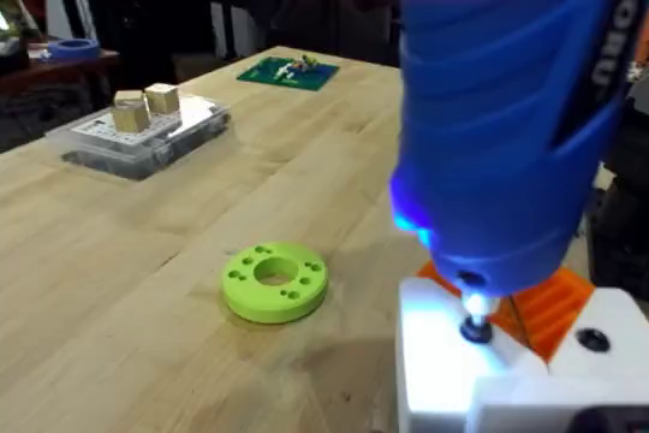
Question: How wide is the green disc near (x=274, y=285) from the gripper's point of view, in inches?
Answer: 3.4

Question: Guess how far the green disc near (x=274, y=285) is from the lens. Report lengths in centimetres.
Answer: 38.6

